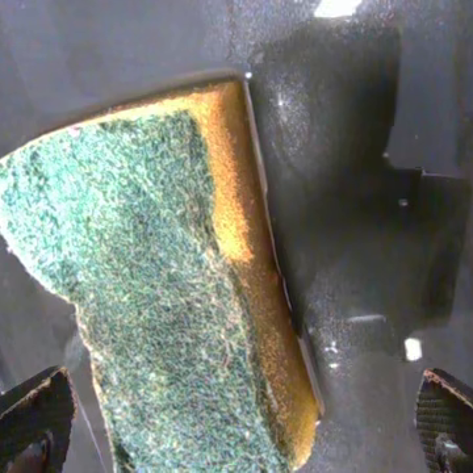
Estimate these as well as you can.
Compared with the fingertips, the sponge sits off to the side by 2.3 cm to the left.
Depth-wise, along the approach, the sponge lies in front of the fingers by 0.8 cm.
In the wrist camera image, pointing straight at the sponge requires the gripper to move up.
